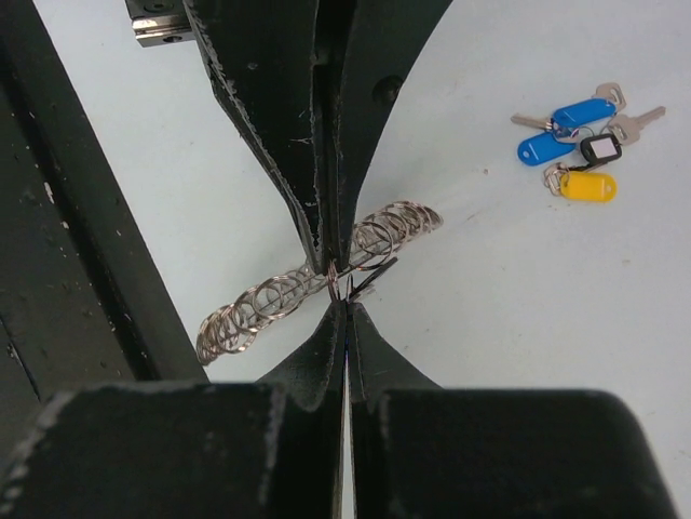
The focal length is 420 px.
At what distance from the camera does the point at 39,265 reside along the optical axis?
280 millimetres

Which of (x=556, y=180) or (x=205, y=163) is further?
(x=556, y=180)

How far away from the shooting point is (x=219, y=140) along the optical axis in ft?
0.979

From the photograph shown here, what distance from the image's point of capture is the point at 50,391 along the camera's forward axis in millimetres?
278

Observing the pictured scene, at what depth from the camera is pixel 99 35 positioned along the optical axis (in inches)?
11.54

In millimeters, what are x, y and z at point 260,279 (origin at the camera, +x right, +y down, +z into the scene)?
(-63, 12, 298)

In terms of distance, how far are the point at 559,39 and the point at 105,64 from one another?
1.118ft

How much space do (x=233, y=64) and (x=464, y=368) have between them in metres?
0.279

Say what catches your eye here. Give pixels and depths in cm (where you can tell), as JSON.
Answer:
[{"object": "keys", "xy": [584, 146], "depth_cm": 31.1}, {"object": "keyring", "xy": [265, 301]}]

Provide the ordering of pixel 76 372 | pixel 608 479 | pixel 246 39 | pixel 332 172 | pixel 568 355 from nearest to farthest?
pixel 608 479 < pixel 246 39 < pixel 332 172 < pixel 76 372 < pixel 568 355

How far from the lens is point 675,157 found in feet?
1.100

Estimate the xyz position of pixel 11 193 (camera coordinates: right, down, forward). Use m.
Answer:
(-0.228, -0.046, 0.280)

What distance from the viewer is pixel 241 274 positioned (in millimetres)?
297

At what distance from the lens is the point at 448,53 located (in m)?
0.318

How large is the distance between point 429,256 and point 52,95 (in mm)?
291

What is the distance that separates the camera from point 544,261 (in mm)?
320

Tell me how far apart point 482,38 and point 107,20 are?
0.898ft
